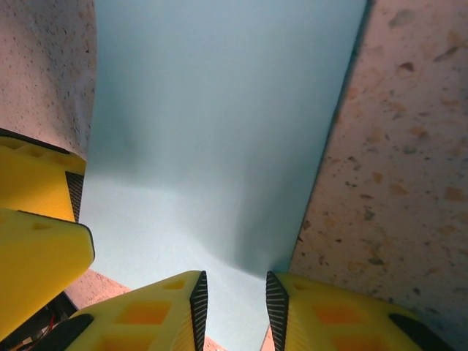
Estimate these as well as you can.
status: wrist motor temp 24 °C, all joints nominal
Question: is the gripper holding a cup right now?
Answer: No, no cup in view.

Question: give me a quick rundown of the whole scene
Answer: A plain, pale blue-looking sheet lies on a speckled, stone-like surface. Yellow gripper parts come in from the left and bottom, with two dark ridged tips near the bottom centre. Shadows fall across parts of the sheet and the surface.

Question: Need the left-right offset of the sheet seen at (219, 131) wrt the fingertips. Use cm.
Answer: Left 0.6 cm.

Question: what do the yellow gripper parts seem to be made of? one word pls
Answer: Plastic

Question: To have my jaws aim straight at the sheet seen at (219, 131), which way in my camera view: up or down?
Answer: Up.

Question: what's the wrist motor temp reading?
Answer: 24 °C

